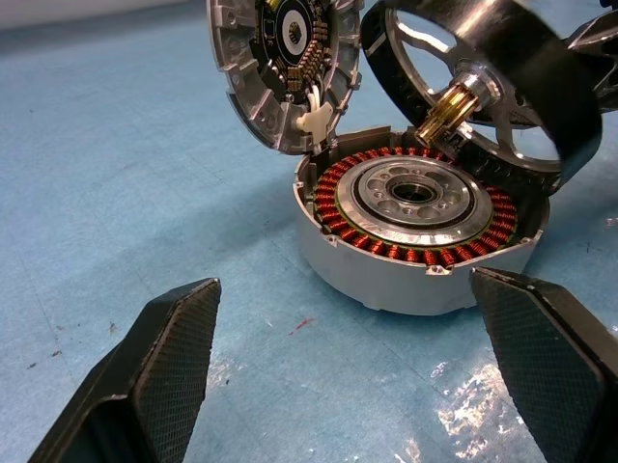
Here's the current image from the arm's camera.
(1) Depth estimate for the spot at pixel (42, 208), please. I need it in cm.
Solution: about 18.4 centimetres
(2) Can you tell how far the motor housing @ (415, 240) is from the camera? I need it in cm.
Solution: about 12.6 centimetres
(3) Figure out whether the spot at pixel (48, 62) or the spot at pixel (331, 41) is nearer the camera.
Solution: the spot at pixel (331, 41)
(4) Is the camera closer to the spot at pixel (397, 445) than to the spot at pixel (241, 205)? (yes/no)
Solution: yes
